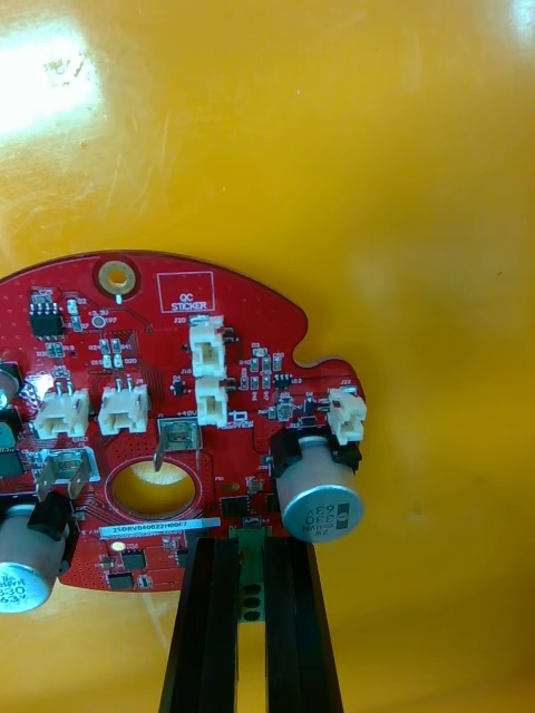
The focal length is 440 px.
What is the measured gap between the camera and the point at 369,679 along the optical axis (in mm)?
135

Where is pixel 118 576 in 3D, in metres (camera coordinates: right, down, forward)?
(-0.034, 0.057, 0.107)

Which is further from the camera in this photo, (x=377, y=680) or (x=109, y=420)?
(x=377, y=680)

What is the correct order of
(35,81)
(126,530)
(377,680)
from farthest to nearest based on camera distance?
(377,680) → (126,530) → (35,81)

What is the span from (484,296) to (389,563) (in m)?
0.076

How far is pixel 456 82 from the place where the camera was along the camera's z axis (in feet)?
0.265

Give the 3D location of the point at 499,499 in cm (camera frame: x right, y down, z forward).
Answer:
(6.5, 4.1, 11.6)

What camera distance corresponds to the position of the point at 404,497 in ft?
0.369

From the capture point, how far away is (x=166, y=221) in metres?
0.084

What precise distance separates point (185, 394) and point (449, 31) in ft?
0.271

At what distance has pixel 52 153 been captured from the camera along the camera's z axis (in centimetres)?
7.9

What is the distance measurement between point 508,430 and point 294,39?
9.9 centimetres

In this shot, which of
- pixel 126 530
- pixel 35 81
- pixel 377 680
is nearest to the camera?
pixel 35 81

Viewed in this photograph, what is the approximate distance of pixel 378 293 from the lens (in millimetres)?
93

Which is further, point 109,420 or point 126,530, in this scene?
point 126,530

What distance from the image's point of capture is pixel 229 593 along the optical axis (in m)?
0.084

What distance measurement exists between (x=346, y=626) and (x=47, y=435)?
104mm

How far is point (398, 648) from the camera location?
0.433ft

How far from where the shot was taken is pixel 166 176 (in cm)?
8.2

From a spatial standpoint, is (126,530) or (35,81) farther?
(126,530)

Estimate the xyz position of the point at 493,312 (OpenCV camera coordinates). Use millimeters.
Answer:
(53, -7, 97)

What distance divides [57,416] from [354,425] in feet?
0.183
